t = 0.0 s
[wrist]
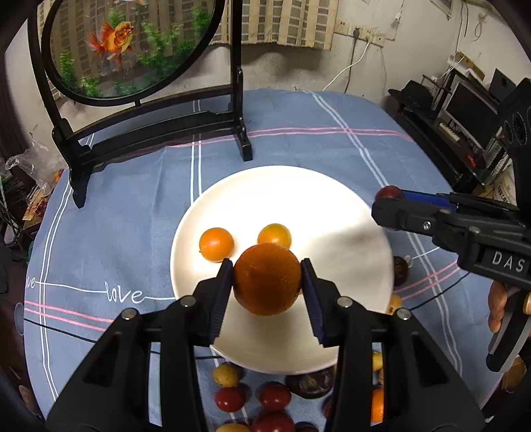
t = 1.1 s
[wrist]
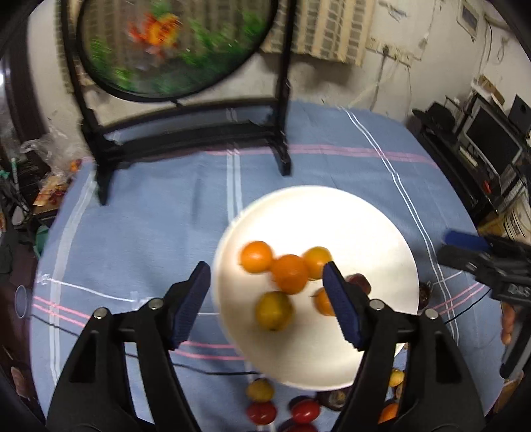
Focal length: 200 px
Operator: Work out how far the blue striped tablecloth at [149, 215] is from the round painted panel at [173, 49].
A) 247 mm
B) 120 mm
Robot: A
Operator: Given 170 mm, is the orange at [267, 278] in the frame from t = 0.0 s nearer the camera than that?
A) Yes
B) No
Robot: A
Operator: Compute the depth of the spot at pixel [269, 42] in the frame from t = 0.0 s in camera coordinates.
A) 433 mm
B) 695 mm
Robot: B
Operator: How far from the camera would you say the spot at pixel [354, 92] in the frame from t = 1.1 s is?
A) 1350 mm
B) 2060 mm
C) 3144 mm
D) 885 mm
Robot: D
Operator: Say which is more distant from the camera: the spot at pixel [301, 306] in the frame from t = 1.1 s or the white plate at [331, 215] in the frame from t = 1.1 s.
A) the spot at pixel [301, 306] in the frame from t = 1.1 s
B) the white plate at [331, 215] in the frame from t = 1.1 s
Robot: B
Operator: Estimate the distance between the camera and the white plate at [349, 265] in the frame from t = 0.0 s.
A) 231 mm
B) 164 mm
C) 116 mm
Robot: A
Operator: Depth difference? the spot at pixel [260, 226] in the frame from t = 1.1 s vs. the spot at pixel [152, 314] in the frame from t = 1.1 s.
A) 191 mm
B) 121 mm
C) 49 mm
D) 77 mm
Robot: A
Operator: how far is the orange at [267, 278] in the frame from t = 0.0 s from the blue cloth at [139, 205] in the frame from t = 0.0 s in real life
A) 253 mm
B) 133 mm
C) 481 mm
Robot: A
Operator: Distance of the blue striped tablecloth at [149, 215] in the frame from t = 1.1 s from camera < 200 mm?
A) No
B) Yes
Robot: A
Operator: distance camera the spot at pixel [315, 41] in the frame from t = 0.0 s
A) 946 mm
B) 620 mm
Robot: B
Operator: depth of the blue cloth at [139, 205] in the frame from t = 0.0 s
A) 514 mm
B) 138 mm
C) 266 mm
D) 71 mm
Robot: C
